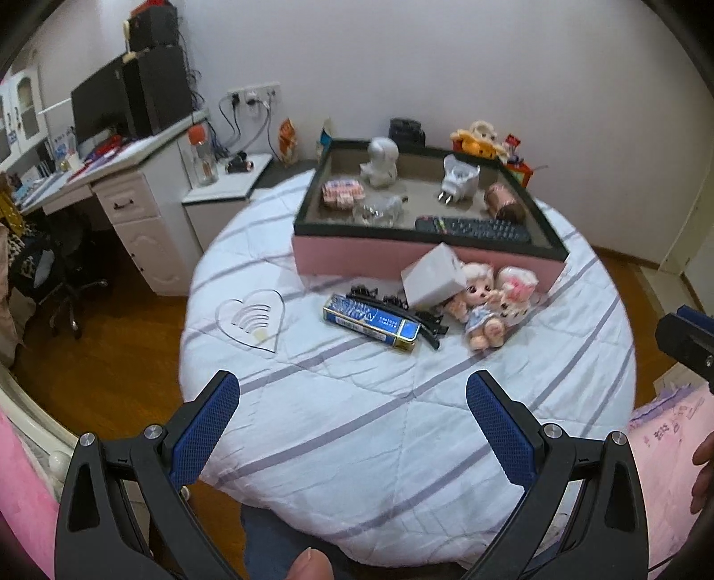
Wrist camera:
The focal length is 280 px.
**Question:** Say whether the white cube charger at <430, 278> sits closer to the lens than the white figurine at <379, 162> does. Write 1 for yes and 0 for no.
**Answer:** 1

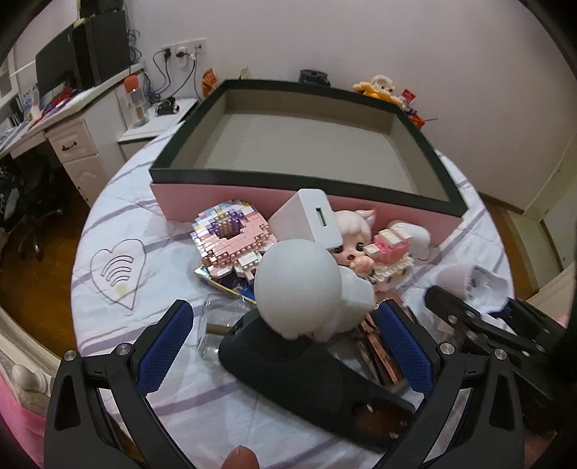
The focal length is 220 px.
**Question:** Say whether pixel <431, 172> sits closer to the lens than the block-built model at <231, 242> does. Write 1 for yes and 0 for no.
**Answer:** 0

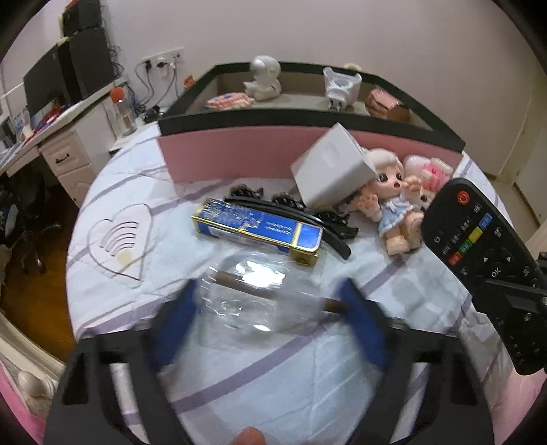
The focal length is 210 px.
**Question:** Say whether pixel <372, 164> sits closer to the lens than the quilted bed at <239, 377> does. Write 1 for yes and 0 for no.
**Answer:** 0

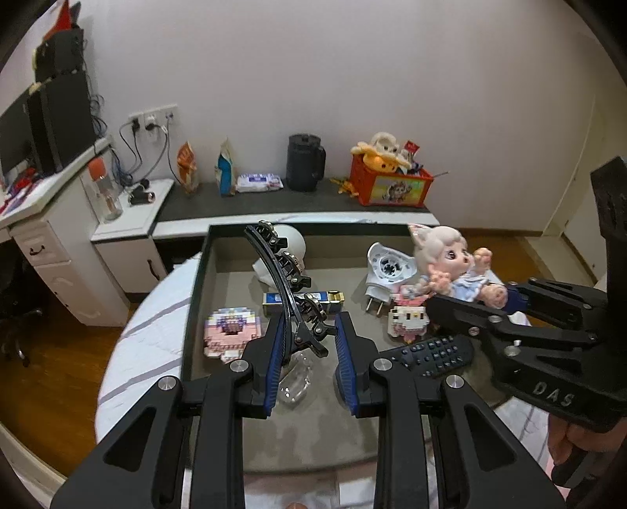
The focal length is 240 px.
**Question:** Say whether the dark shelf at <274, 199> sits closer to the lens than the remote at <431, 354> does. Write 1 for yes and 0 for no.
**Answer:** 0

